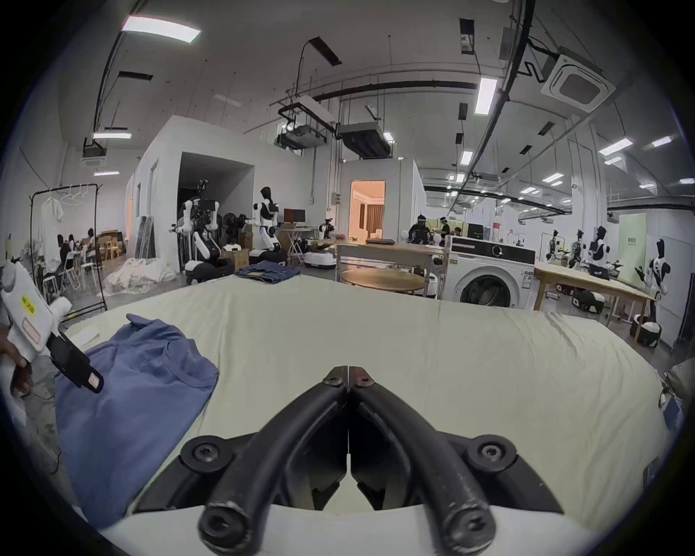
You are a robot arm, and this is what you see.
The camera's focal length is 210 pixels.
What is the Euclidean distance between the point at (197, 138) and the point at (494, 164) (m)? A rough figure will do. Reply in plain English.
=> Between the point at (197, 138) and the point at (494, 164), the distance is 9.64 metres.
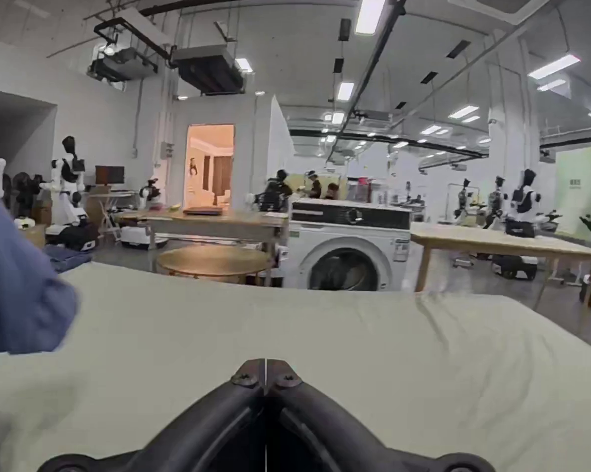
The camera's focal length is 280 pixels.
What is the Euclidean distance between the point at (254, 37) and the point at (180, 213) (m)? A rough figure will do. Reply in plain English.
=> Between the point at (254, 37) and the point at (180, 213), the distance is 7.15 metres.
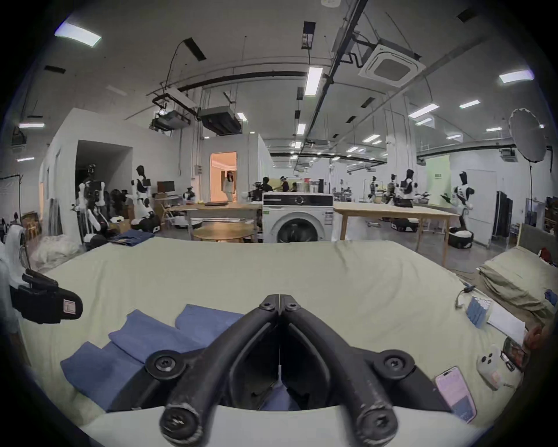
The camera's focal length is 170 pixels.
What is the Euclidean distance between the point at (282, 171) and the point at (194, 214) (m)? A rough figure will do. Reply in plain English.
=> Between the point at (282, 171) and the point at (194, 214), the distance is 6.94 metres.
